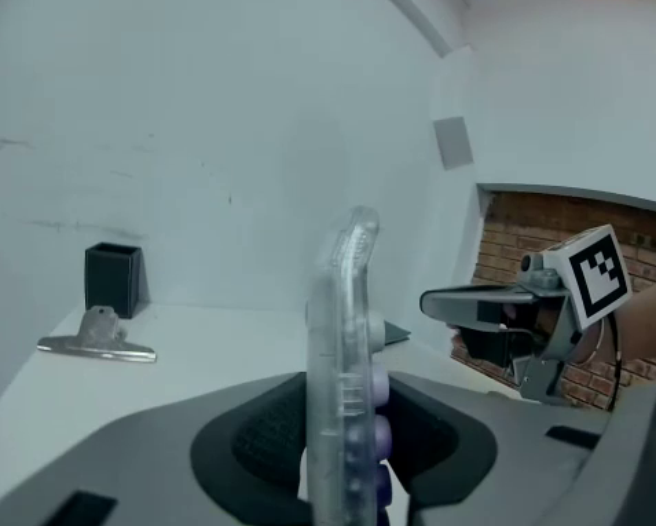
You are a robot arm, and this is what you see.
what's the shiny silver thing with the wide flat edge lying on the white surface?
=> It's a metal bulldog-style clip.
Find which of the point at (297, 269) and the point @ (348, 390) lies farther from the camera.
=> point at (297, 269)
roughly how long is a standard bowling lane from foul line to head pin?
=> about 60 feet (18.3 m)
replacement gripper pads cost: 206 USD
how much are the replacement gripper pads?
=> The replacement gripper pads cost 206 USD.
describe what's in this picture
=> A gripper holds a clear plastic item with purple round parts over a white surface, with a metal clip and a small black container near the wall and another gripper device held up on the right.
How far away from the viewer does the point at (201, 258) sit (centimeters)?
=> 45.6
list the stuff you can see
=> gripper fingers, clear plastic item, metal clip, black container, handheld device with marker, brick wall
